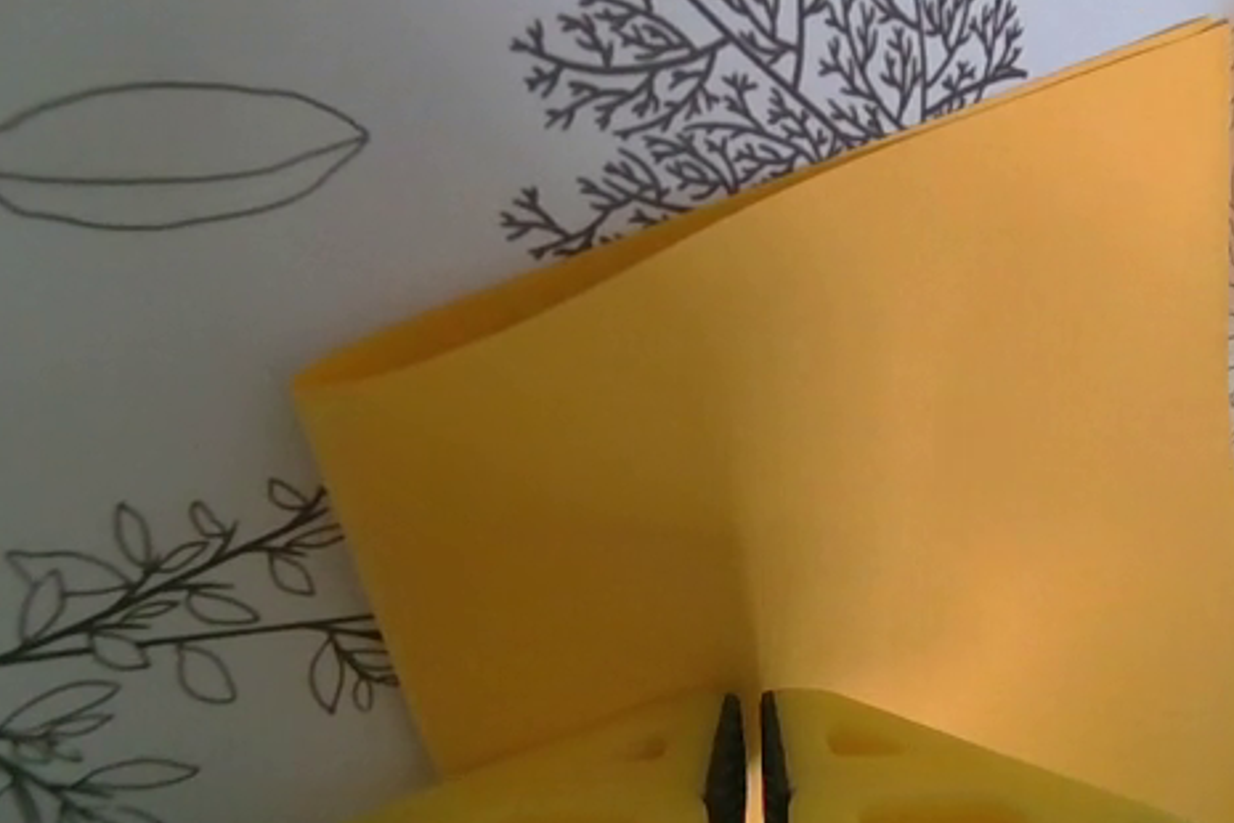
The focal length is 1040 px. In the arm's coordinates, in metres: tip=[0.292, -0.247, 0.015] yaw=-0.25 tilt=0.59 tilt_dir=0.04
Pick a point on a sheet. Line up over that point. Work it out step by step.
Sheet: pixel (879, 460)
Spot straight below the gripper: (742, 727)
Error right in the image ~ 0.014 m
Error up in the image ~ 0.024 m
Image right, in the arm's axes = (cos(yaw), sin(yaw)) = (cos(-0.25), sin(-0.25)) = (0.969, -0.247)
Image up, in the arm's axes = (-sin(yaw), cos(yaw)) = (0.247, 0.969)
Move = error right * image right + error up * image up = 0.014 * (0.969, -0.247) + 0.024 * (0.247, 0.969) = (0.019, 0.020) m
Goal = tip + move = (0.292, -0.247) + (0.019, 0.020) = (0.311, -0.227) m
Distance to move = sqrt(0.019**2 + 0.020**2) = 0.028 m
Lined up before moving (within 0.02 m)? 0.028 >= 0.02, so no
